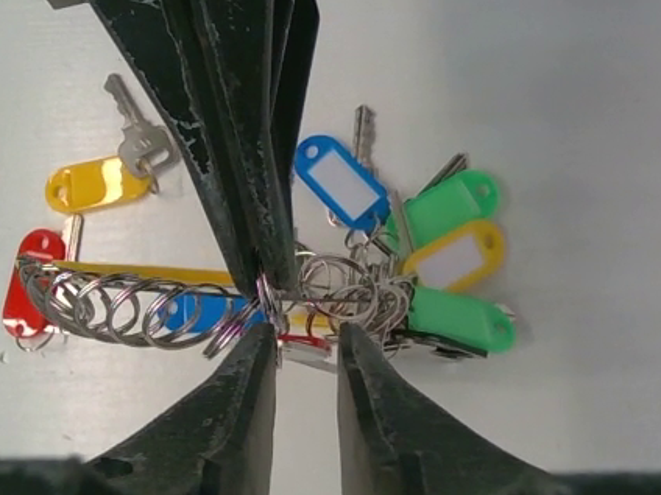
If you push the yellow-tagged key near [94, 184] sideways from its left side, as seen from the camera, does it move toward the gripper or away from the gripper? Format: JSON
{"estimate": "toward the gripper"}
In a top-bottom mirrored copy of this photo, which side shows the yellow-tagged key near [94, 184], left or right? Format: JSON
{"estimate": "left"}
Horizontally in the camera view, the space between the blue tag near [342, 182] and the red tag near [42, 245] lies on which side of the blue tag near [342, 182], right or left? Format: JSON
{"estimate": "left"}
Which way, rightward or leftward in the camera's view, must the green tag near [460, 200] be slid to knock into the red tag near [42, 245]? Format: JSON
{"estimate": "leftward"}
